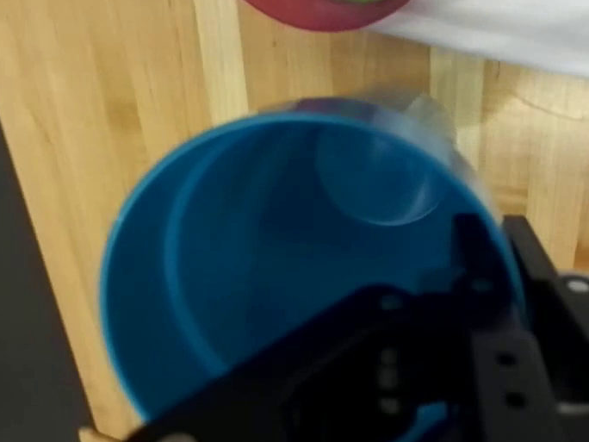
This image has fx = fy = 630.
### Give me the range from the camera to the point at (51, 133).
43.6 centimetres

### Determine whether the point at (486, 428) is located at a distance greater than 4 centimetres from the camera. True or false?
true

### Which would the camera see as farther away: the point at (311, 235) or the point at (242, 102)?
the point at (242, 102)

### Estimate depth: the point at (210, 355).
18.8 centimetres

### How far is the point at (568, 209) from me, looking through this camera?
29.6 centimetres

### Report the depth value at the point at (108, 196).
44.0 centimetres

